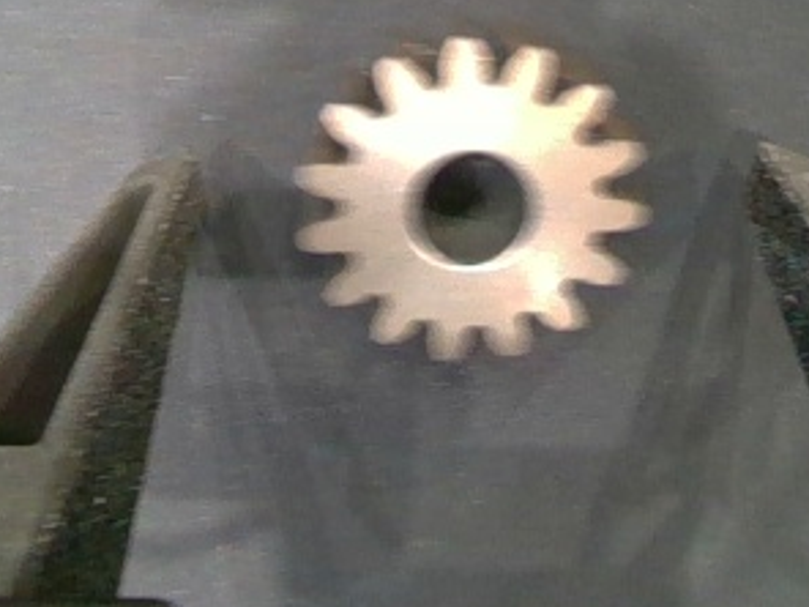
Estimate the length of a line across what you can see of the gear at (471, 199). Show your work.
Actual size ≈ 3.8 cm
Endpoints: (464, 38), (477, 328)
Size in pixels = sqrt((477 - 464)^2 + (328 - 38)^2) = 290 px
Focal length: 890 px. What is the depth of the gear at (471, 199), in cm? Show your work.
Distance from the camera = focal length * actual size / size in pixels = 890 * 3.8 / 290 = 11.7 cm
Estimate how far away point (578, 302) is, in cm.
14.2
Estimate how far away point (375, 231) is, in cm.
11.7
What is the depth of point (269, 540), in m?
0.160
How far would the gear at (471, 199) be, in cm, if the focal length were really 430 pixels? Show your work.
Distance from the camera = focal length * actual size / size in pixels = 430 * 3.8 / 290 = 5.6 cm
